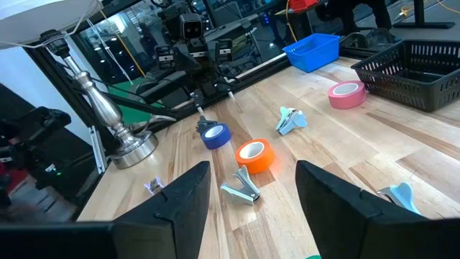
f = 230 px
- the black basket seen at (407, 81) above/below tool axis (wrist cam): 6 millimetres up
- the black basket offset from the jaw tips along pointing direction: 224 millimetres
- end effector lateral offset to the black basket: 230 millimetres to the right
